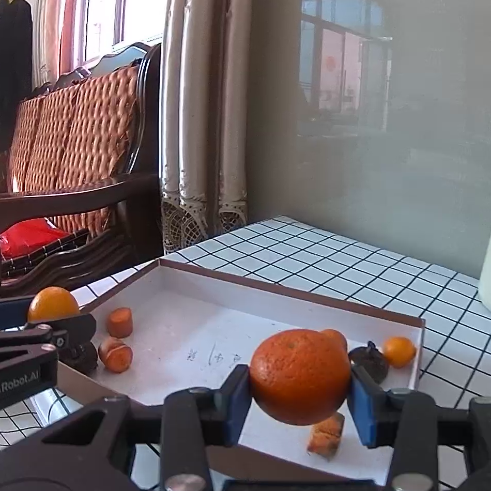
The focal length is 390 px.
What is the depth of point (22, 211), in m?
0.600
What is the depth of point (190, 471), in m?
0.061
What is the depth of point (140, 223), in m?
0.877
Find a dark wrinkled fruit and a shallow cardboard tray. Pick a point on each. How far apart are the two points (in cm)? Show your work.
Dark wrinkled fruit: pixel (362, 353), depth ≈ 35.8 cm
Shallow cardboard tray: pixel (201, 323), depth ≈ 43.7 cm
Gap in the image plane ≈ 17.5 cm
Depth gap = 43.7 - 35.8 = 7.9 cm
Total distance = √(gap in the image plane² + depth gap²) = √(17.5² + 7.9²) = 19.2 cm
